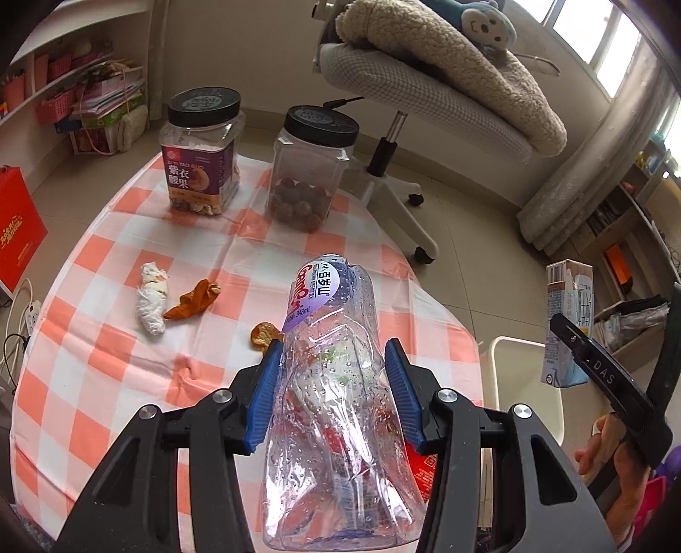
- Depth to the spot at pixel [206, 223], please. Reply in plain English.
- The distance between the lens and the spot at pixel [206, 223] is 33.3 centimeters.
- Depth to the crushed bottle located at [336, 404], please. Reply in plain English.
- The distance between the lens and the crushed bottle located at [336, 404] is 8.5 centimeters.
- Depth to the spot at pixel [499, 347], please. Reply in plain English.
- The distance between the lens and the spot at pixel [499, 347] is 38.0 centimeters.
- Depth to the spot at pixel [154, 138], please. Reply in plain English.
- The distance between the lens and the spot at pixel [154, 138] is 82.4 centimeters.
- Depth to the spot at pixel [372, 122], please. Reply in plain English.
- The distance between the lens and the spot at pixel [372, 122] is 102.1 centimeters.
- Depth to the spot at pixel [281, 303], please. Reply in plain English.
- The distance between the lens and the spot at pixel [281, 303] is 30.2 centimeters.
